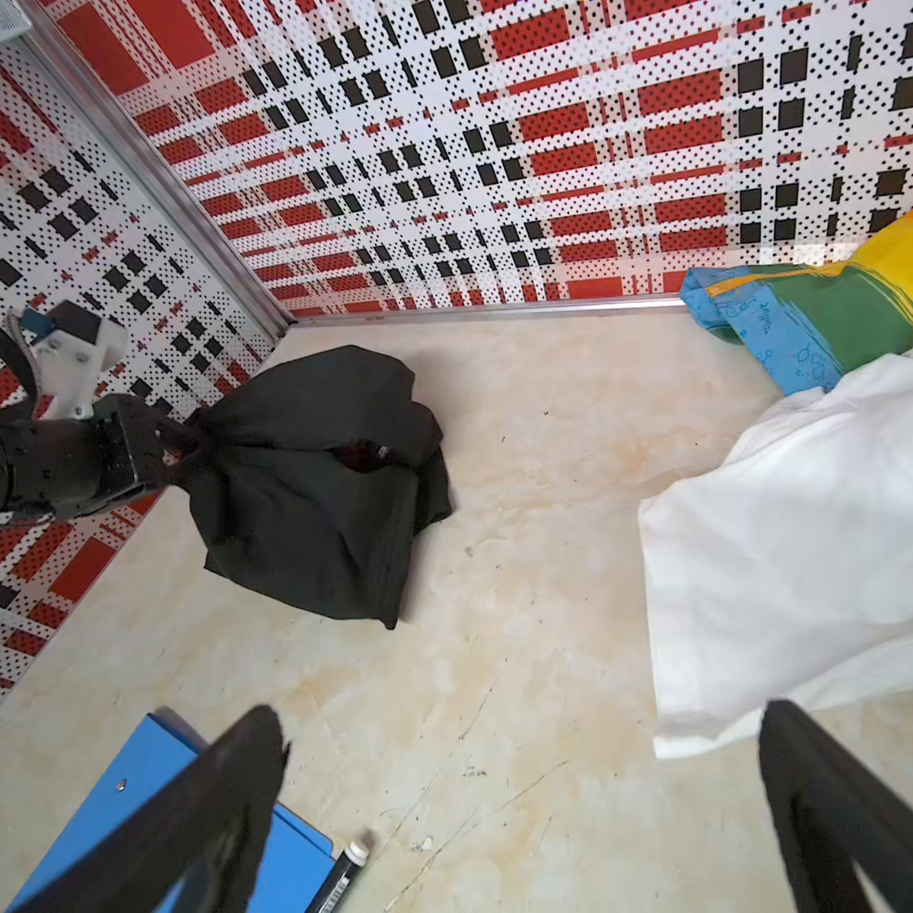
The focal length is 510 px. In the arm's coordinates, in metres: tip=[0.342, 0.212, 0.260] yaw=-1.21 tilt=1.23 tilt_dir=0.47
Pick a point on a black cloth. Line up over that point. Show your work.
Black cloth: pixel (313, 477)
Spot straight below the gripper: (668, 875)
Error right in the image: about -0.231 m
Error up in the image: about 0.243 m
Image right, in the arm's axes = (cos(yaw), sin(yaw)) = (cos(-1.21), sin(-1.21)) = (0.353, -0.936)
Image up, in the arm's axes = (-sin(yaw), cos(yaw)) = (0.936, 0.353)
Move = error right * image right + error up * image up = -0.231 * (0.353, -0.936) + 0.243 * (0.936, 0.353) = (0.146, 0.302) m
New position = tip + move = (0.342, 0.212) + (0.146, 0.302) = (0.488, 0.514) m
Length of the move = sqrt(0.146^2 + 0.302^2) = 0.335 m
Lined up before the move (within 0.02 m)? 0.335 >= 0.02, so no
